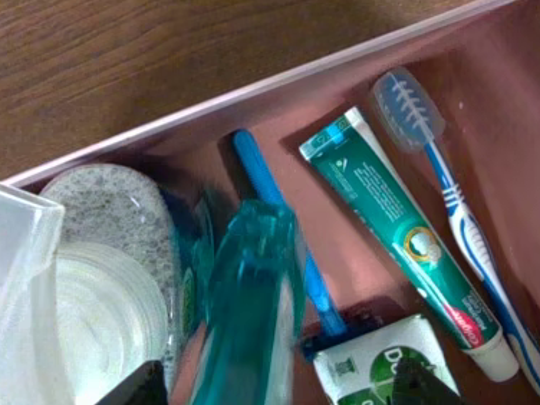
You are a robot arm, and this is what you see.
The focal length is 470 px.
After a horizontal flip of this photo, the toothbrush at x=415, y=124 would be on which side of the gripper: left or right?
(1) right
(2) left
(2)
Which side of the frame, right or left, is free of the toothbrush at x=415, y=124?
(1) right
(2) left
(2)
